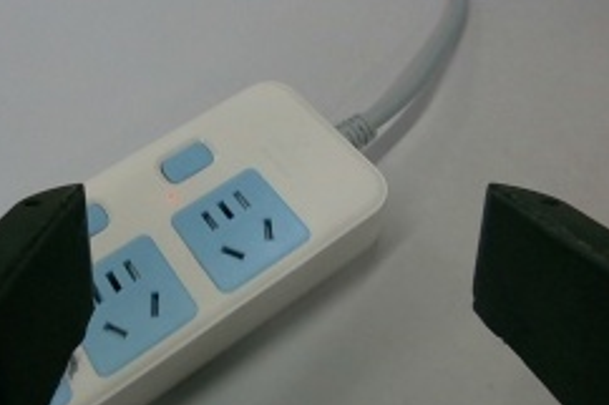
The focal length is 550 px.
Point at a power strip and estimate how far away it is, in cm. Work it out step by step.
Location: (235, 210)
Edge pixels: (96, 179), (216, 350)
Size in pixels = √((216 − 96)² + (350 − 179)²) = 209 px
True size ≈ 7.2 cm
Depth = focal length × true size ÷ size in pixels = 550 × 7.2 ÷ 209 = 18.9 cm
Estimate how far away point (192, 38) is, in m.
0.276
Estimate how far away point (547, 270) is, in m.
0.079
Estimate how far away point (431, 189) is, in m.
0.216
